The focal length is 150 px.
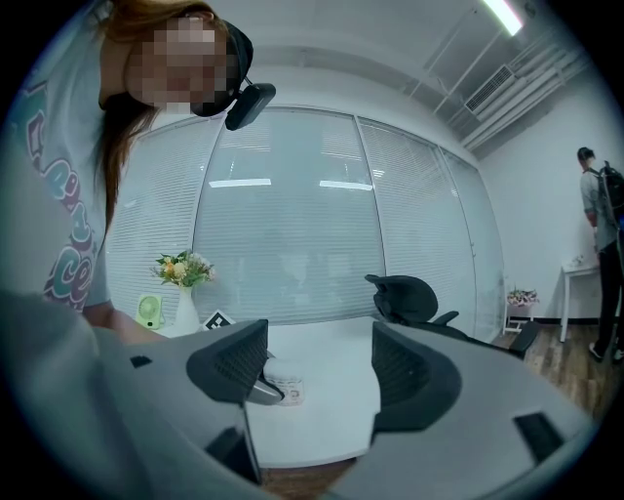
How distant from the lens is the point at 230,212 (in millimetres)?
743

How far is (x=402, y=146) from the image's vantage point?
3.607ft

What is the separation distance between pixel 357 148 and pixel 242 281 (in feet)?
3.917

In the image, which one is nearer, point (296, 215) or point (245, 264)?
point (245, 264)

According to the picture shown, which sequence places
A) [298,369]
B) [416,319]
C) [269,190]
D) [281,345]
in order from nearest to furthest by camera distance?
[298,369] < [416,319] < [281,345] < [269,190]

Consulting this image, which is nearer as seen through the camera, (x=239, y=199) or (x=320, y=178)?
(x=239, y=199)

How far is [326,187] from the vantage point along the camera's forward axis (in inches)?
33.84

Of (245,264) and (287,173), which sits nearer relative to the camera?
(245,264)

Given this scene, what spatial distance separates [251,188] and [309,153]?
45.8 centimetres

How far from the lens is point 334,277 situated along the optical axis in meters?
0.776

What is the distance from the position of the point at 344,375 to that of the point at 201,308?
0.758 metres

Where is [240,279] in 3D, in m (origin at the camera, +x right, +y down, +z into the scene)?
(-0.379, 0.153, 0.698)

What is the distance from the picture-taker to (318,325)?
0.659m

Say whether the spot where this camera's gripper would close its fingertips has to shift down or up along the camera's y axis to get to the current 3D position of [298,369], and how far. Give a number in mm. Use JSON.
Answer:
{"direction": "down", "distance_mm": 177}

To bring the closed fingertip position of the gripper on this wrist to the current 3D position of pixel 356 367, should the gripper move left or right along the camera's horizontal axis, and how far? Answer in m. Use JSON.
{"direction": "right", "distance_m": 0.116}

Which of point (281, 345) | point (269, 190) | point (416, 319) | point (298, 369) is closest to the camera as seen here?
point (298, 369)

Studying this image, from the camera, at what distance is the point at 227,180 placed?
30.33 inches

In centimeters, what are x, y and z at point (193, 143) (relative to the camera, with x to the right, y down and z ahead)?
(-92.4, -81.5, 78.4)

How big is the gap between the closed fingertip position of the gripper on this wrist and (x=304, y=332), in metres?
0.565

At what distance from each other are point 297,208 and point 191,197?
26.36 inches

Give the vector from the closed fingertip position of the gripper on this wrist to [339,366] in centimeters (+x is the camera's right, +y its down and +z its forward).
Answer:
(7.4, 25.8, 22.3)

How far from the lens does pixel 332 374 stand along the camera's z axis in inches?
11.64

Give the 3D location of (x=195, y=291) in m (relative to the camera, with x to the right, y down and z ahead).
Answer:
(-0.636, 0.222, 0.645)

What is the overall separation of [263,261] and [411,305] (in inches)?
26.41

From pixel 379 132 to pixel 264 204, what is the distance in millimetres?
1251

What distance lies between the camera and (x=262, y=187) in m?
0.795

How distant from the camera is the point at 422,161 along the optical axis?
1114 millimetres
